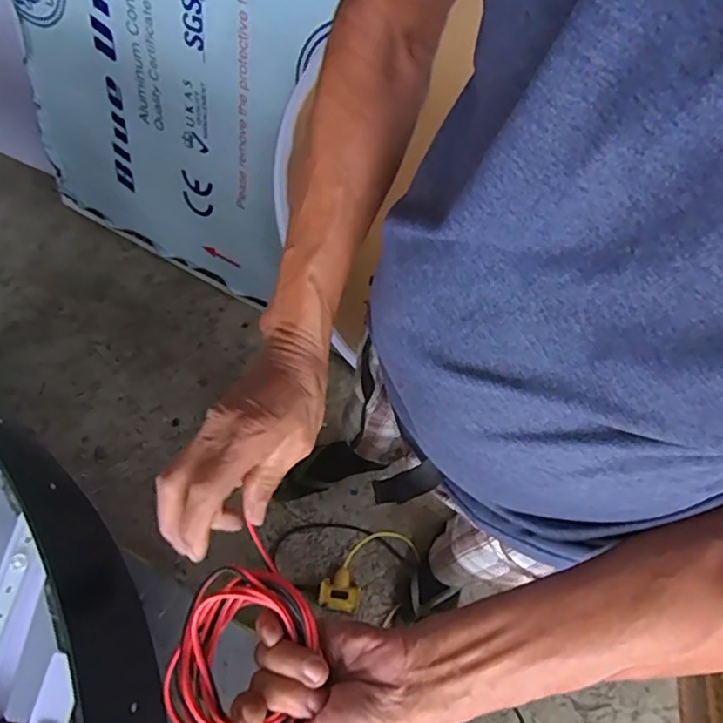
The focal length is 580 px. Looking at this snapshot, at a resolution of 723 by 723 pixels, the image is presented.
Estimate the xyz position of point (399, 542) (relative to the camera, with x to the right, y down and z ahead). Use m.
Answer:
(0.082, 0.392, 1.262)

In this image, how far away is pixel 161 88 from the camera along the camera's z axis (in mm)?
1227

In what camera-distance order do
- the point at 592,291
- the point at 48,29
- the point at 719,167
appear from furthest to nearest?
the point at 48,29
the point at 592,291
the point at 719,167

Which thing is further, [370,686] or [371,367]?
[371,367]

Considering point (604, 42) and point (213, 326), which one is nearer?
point (604, 42)

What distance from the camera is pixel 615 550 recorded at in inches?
14.17

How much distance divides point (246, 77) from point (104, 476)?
0.91m

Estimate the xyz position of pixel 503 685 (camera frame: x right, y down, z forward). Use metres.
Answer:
(0.084, 0.192, 0.344)

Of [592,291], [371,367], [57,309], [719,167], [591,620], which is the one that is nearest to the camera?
[719,167]

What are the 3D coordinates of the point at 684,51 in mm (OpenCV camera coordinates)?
(92, -88, 166)

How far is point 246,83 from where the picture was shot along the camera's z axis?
1113mm

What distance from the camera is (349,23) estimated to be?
1.236 ft

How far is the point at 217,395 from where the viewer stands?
1434mm

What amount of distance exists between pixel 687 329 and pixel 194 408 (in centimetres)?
131.0

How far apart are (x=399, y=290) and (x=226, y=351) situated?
3.849 feet

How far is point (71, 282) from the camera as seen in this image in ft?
5.13

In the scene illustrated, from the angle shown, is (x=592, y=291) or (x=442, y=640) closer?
(x=592, y=291)

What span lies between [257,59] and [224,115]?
0.15m

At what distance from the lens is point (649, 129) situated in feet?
0.60

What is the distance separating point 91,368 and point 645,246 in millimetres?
1481

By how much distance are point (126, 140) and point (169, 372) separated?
56.3cm

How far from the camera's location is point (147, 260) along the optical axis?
1552mm

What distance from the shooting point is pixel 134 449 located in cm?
135.2
